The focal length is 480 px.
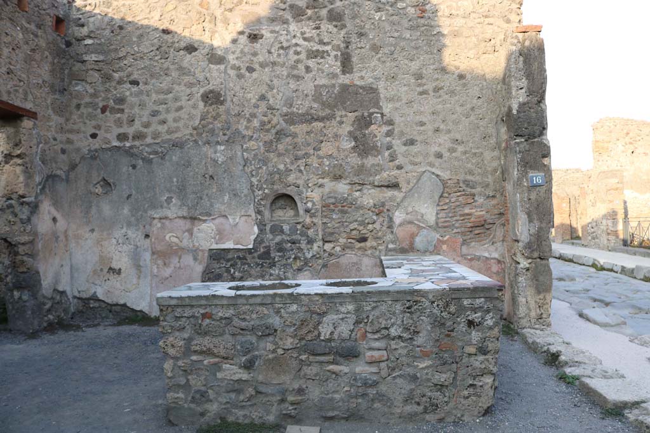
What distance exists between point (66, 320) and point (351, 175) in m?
3.69

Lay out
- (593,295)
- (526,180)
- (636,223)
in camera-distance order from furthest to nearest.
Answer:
1. (636,223)
2. (593,295)
3. (526,180)

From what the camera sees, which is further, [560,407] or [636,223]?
[636,223]

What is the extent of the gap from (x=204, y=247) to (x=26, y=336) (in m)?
2.01

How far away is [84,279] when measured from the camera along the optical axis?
5758 millimetres

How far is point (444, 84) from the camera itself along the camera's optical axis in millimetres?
5648

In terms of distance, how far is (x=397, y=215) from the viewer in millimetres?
5590

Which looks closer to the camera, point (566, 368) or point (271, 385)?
point (271, 385)

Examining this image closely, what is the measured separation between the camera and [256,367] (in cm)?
295

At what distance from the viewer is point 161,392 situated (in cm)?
362

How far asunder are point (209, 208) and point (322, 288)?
2.88 meters

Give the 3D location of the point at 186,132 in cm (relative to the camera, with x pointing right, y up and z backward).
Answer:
(-163, 100, -571)

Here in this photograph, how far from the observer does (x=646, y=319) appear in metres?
5.52

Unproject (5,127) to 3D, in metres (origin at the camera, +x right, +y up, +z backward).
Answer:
(-3.33, 0.93, -5.04)

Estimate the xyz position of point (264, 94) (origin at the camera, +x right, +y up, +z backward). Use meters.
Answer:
(-0.71, 1.43, -5.70)

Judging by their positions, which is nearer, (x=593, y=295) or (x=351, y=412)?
(x=351, y=412)

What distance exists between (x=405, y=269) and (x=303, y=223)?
1.82 meters

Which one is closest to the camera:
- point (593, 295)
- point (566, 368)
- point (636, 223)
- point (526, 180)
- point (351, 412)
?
point (351, 412)

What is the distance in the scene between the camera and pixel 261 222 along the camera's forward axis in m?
5.62

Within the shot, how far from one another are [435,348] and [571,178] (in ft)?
70.2

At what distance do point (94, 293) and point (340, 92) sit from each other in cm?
376

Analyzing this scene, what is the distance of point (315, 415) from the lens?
2.94 m

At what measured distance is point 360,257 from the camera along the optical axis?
219 inches
